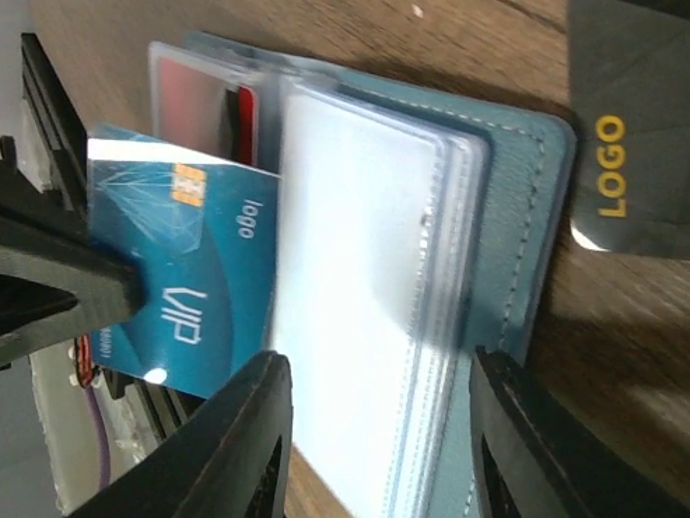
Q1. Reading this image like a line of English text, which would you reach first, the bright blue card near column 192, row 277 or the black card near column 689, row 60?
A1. the bright blue card

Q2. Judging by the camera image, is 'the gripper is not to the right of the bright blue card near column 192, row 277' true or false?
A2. false

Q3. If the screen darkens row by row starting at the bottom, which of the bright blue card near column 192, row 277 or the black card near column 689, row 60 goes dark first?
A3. the bright blue card

